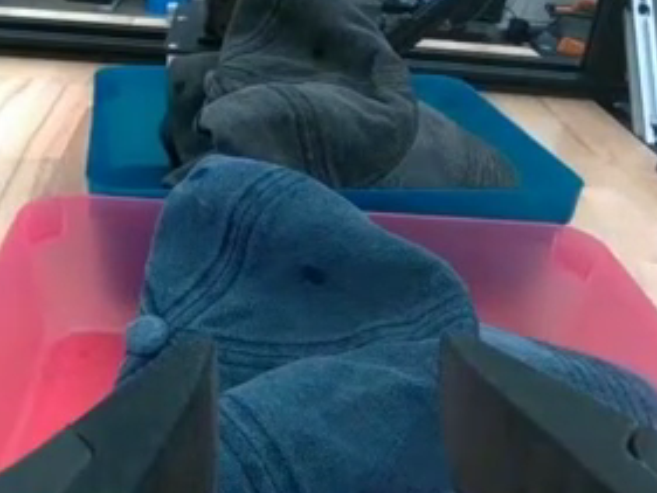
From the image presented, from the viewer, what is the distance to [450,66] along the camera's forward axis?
0.77 meters

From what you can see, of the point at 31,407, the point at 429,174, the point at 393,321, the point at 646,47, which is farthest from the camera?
the point at 646,47

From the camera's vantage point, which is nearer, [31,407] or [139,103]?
[31,407]

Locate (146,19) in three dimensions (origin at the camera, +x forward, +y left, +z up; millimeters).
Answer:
(778, 193, 238)

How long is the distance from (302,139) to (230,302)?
0.13 metres

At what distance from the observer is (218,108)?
36.5cm

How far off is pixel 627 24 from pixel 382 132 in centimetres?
43.7

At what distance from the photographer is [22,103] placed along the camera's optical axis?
0.60 meters

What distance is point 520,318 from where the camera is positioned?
0.37m

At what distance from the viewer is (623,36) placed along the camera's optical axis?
73.9 cm

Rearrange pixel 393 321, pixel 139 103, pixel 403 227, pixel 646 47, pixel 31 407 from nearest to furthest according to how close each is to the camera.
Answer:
pixel 393 321 → pixel 31 407 → pixel 403 227 → pixel 139 103 → pixel 646 47

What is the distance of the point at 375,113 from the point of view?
397 mm

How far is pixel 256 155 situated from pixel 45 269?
0.361ft

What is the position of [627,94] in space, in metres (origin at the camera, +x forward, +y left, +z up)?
(0.760, -0.289, 0.148)

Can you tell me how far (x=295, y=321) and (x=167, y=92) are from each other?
27.2cm

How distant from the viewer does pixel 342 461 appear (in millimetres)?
199

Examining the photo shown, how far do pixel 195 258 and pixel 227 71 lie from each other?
0.19 metres

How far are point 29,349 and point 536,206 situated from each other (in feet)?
0.87

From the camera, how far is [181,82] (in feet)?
1.53

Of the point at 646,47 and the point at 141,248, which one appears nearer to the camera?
the point at 141,248

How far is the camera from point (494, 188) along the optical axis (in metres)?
0.43

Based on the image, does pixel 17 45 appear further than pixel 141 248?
Yes

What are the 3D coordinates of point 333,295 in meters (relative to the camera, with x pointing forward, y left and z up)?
(0.254, -0.001, -0.016)
